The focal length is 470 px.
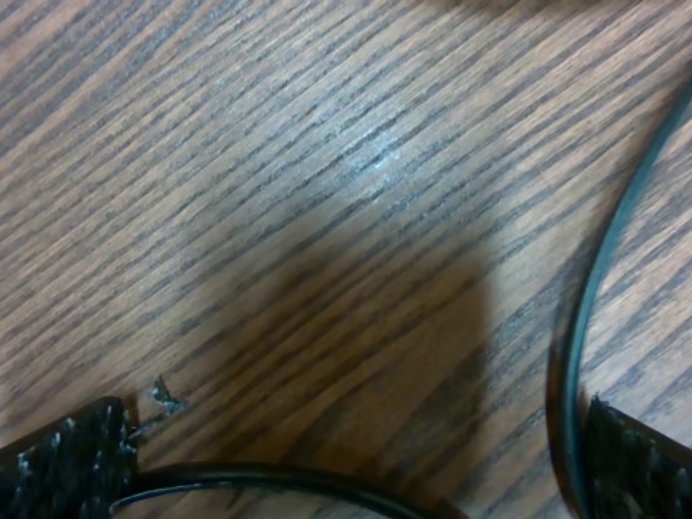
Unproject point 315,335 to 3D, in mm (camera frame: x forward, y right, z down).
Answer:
(98, -6, 16)

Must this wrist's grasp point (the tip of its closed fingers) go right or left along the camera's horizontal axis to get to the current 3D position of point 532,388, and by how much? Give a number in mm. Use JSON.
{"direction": "right", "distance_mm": 37}

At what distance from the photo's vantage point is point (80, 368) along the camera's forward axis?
0.328 feet

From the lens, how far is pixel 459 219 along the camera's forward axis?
9.6cm

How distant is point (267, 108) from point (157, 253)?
0.124ft

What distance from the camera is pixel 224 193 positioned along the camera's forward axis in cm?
9.8

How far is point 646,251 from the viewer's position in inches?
3.73

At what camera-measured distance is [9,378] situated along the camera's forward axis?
0.101m

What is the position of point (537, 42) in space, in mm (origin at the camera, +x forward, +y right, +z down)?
(95, 40, -45)

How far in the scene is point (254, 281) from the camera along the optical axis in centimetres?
9.8

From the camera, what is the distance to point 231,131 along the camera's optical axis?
0.098 meters

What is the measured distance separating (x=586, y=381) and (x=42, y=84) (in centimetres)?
13.0

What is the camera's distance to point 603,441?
8.6 cm

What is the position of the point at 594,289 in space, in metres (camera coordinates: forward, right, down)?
(0.095, 0.052, 0.006)

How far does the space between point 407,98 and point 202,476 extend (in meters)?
0.089

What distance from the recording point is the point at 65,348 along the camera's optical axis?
0.100 metres

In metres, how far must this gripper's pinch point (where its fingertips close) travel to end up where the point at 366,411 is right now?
0.004

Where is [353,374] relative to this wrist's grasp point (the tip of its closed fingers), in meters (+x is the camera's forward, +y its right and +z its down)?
(0.002, 0.000, -0.010)

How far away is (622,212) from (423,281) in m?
0.044

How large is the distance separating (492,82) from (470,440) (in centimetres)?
7.4

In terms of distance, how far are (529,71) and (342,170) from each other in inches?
1.73
